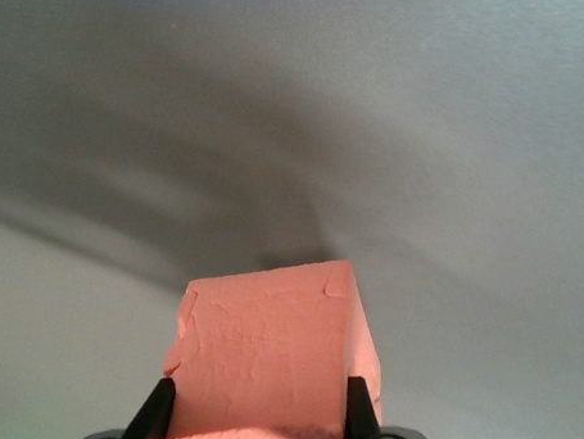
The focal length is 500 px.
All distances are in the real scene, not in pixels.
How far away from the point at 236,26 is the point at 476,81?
81mm

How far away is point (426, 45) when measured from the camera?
0.16 meters

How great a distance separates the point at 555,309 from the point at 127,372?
0.740 feet

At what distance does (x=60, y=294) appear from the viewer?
0.809 ft

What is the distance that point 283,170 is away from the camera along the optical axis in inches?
7.57

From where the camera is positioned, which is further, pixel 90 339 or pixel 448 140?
pixel 90 339

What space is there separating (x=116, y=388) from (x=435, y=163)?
0.742 feet

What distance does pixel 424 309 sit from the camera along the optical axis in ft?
0.76

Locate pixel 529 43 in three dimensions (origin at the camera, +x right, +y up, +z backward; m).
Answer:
(0.075, 0.056, -0.155)

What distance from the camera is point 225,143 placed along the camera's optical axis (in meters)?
0.19

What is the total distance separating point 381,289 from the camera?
0.739 ft

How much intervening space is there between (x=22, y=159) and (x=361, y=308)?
0.15 meters

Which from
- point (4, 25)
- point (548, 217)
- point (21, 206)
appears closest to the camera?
point (4, 25)

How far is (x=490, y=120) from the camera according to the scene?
0.17 m

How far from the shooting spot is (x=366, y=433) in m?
0.12

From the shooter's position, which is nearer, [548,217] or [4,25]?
[4,25]

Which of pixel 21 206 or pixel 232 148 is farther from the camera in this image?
pixel 21 206

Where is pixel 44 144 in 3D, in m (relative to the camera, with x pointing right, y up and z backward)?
(-0.097, 0.030, -0.194)

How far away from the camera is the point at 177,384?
5.62 inches

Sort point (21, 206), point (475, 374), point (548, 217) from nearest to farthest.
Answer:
point (548, 217), point (21, 206), point (475, 374)

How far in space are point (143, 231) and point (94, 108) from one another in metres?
0.06

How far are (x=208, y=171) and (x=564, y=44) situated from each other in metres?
0.13

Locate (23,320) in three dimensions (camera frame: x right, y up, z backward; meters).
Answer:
(-0.142, -0.053, -0.262)
